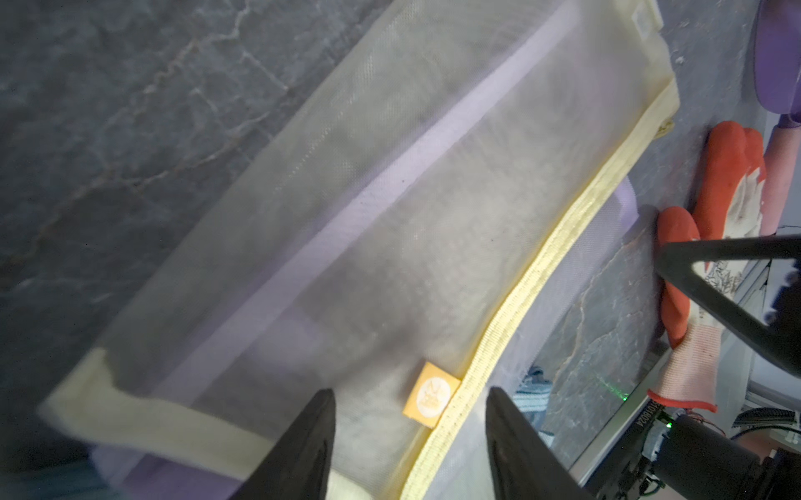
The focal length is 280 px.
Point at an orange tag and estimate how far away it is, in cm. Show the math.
Position in the image: (431, 395)
Edge pixels: (416, 421), (444, 371)
Span in pixels = sqrt((444 - 416)^2 + (421 - 371)^2) = 57 px
True span ≈ 2.5 cm
Distance = focal length * true span / span in pixels = 280 * 2.5 / 57 = 12.3 cm
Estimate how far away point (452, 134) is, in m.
0.107
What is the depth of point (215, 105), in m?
0.076
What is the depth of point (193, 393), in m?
0.087
